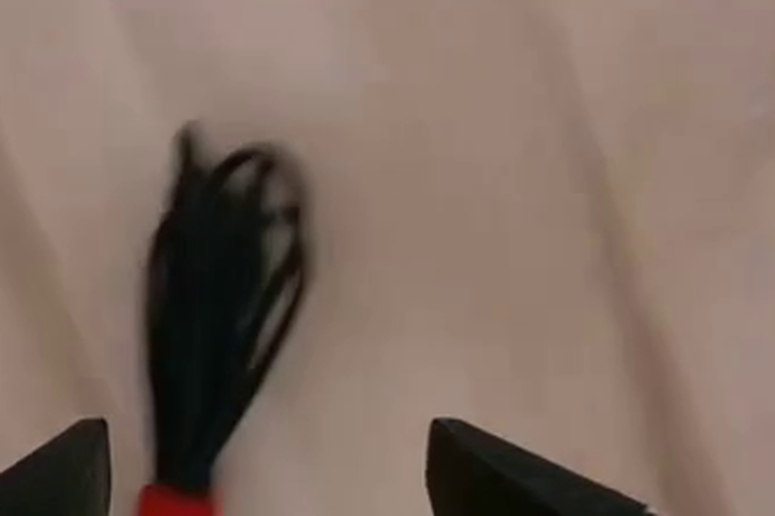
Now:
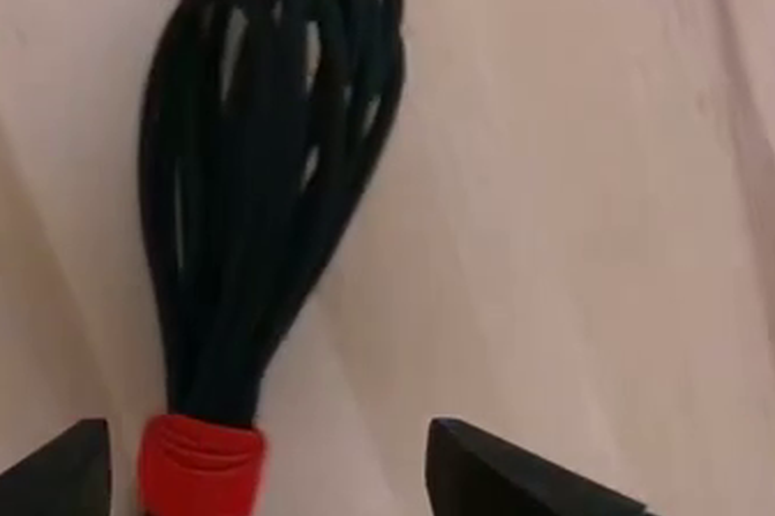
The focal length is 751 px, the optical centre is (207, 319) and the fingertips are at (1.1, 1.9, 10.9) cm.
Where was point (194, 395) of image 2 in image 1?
[171, 470]
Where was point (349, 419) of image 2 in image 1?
[290, 491]
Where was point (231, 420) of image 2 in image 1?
[195, 490]
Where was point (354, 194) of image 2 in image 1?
[280, 336]
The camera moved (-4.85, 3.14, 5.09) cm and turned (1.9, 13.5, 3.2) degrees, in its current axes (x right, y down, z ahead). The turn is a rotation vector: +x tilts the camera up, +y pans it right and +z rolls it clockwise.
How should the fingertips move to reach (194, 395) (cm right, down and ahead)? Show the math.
Same point in image 1: (171, 470)
Lens distortion: small
Without the rotation = (171, 470) rotated by (-1.9, -13.5, -3.2) degrees = (-3, 510)
Parallax in x = -3 - 194 = -197 px
Pixels from centre = -3 - 207 = -210 px
Depth = (focal length * move right - pixels from centre * move ahead) / parallax = (751 * (-4.85) - (-210) * 5.09) / (-197) = (-3642.35 - (-1068.9)) / (-197) = -2573.45 / (-197) = 13.1 cm
Right of the camera = (x - centre x) * depth / focal length = (194 - 207) * 13.1 / 751 = -0.2 cm
Down from the camera = (y - centre y) * depth / focal length = (395 - 319) * 13.1 / 751 = 1.3 cm
From the fingertips = (right, down, depth) - fingertips = (-0.2, 1.3, 13.1) - (1.1, 1.9, 10.9) = (-1.3, -0.6, 2.2) cm
Is that point where the fingertips would close? no
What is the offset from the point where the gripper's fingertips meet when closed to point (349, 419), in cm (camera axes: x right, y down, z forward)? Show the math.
Same point in image 1: (290, 491)
Lens distortion: small
Without the rotation = (290, 491) rotated by (-1.9, -13.5, -3.2) degrees = (123, 518)
Parallax in x = 123 - 349 = -226 px
Pixels from centre = 123 - 207 = -84 px
Depth = (focal length * move right - pixels from centre * move ahead) / parallax = (751 * (-4.85) - (-84) * 5.09) / (-226) = (-3642.35 - (-427.56)) / (-226) = -3214.79 / (-226) = 14.2 cm
Right of the camera = (x - centre x) * depth / focal length = (349 - 207) * 14.2 / 751 = 2.7 cm
Down from the camera = (y - centre y) * depth / focal length = (419 - 319) * 14.2 / 751 = 1.9 cm
From the fingertips = (right, down, depth) - fingertips = (2.7, 1.9, 14.2) - (1.1, 1.9, 10.9) = (1.6, 0.0, 3.3) cm
Is that point where the fingertips would close? no
